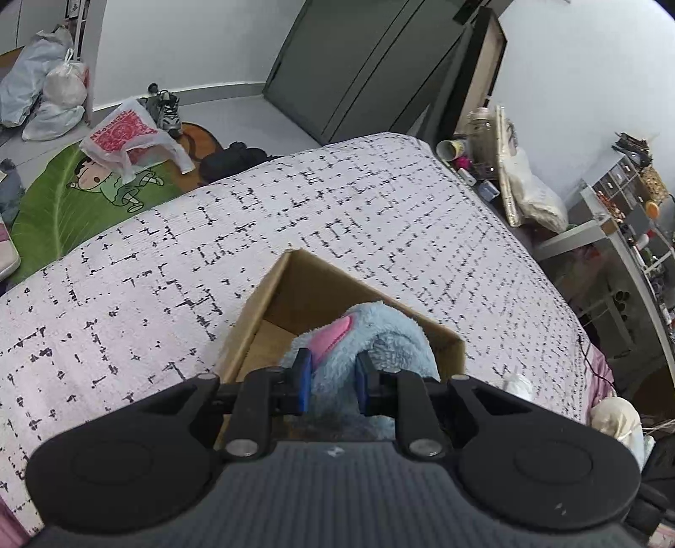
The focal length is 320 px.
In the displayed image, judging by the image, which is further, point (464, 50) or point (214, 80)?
point (214, 80)

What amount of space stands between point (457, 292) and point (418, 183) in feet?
0.744

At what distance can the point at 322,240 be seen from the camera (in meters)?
0.355

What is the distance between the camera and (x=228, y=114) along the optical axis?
1.185m

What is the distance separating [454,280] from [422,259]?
6.0cm

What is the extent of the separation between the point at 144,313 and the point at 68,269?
0.082 meters

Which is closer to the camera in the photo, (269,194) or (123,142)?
(269,194)

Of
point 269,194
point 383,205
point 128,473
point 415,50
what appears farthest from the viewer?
point 415,50

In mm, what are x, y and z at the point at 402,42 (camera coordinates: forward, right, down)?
(937, 263, -928)

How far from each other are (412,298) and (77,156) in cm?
107.8

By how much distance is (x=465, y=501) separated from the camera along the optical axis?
4.2 centimetres

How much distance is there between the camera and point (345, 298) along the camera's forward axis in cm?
22.7

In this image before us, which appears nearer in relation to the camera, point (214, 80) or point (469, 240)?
point (469, 240)

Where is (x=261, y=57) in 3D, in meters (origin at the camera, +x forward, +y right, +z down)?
(1.186, -0.345, -1.062)

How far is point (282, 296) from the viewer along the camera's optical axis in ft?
0.770

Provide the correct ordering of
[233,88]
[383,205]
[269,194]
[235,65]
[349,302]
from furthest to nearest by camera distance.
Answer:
[233,88]
[235,65]
[383,205]
[269,194]
[349,302]

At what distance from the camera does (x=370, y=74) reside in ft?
3.548

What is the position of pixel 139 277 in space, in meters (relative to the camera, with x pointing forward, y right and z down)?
(0.226, -0.162, -0.004)

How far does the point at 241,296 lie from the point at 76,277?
15.1 centimetres

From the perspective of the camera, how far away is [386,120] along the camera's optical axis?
1.154m

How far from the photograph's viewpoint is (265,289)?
0.186 metres

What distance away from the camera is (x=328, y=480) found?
0.166 ft

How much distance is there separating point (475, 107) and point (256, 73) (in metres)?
1.052
